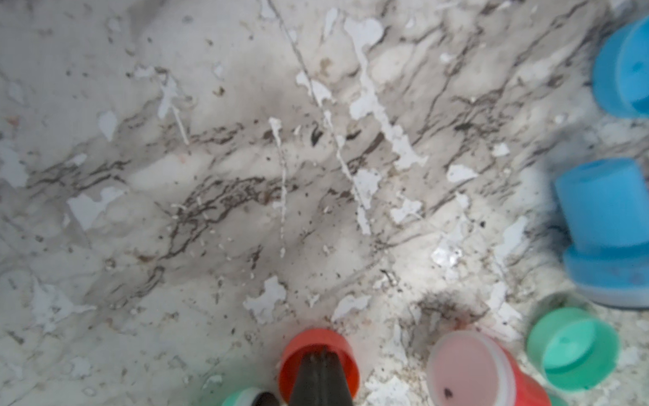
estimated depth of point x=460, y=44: 3 inches
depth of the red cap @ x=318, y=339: 4 inches
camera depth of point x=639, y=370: 4 inches
